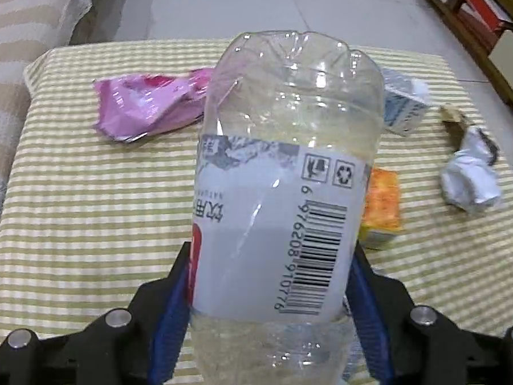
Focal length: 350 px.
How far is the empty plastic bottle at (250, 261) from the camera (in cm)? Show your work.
Real size: about 4.7 cm
Opposite edges: (190, 254), (348, 273)
Apparent size = sqrt((348 - 190)^2 + (273 - 254)^2) = 159 px
Distance = focal length * real size / apparent size = 350 * 4.7 / 159 = 10.3 cm
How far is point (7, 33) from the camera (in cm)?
45.0
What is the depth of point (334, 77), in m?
0.102
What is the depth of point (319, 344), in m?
0.094
